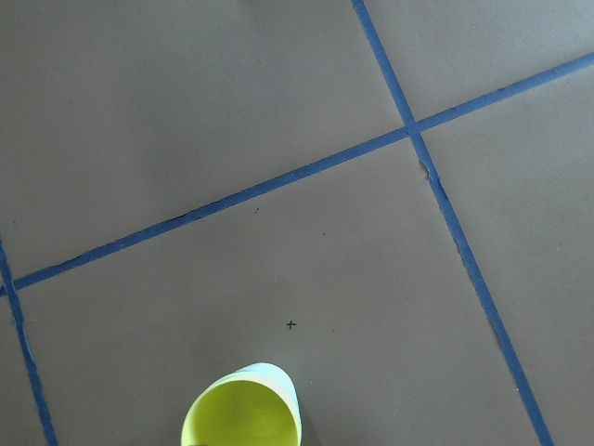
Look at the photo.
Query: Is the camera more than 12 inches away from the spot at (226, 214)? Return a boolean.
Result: true
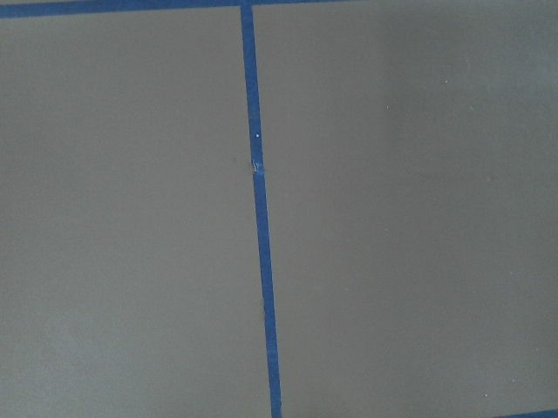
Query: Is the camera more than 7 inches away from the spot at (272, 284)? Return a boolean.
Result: true
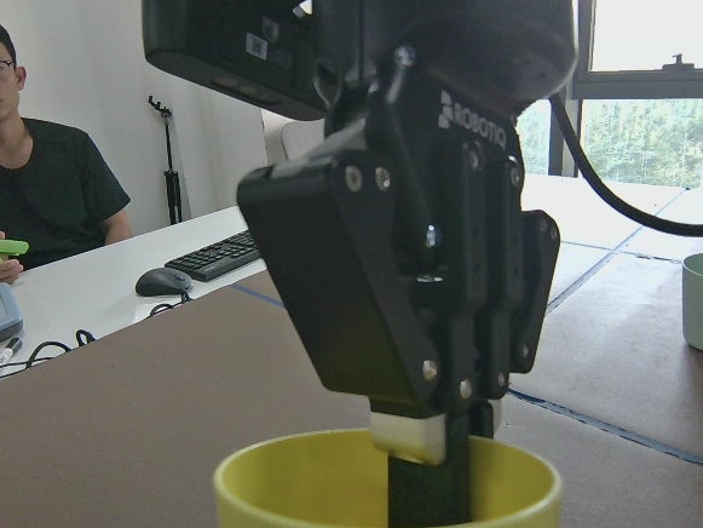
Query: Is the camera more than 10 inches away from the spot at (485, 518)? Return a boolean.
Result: false
